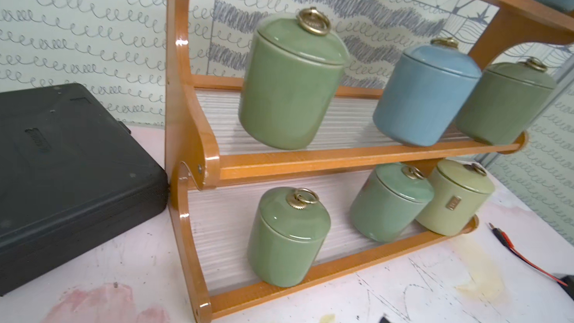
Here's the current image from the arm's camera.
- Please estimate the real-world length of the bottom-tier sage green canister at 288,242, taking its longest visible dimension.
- 9.9 centimetres
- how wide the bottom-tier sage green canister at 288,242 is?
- 7.0 centimetres
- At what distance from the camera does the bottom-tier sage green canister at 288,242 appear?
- 23.9 centimetres
